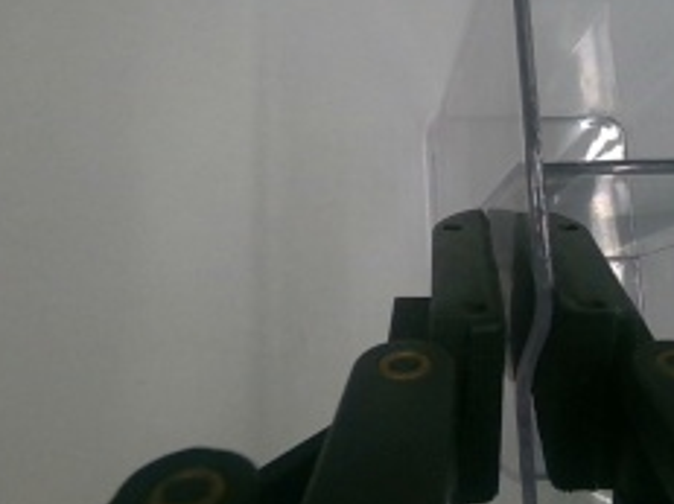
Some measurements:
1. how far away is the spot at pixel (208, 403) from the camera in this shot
171mm
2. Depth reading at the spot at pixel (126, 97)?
182mm
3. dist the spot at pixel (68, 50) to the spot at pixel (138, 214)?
50mm
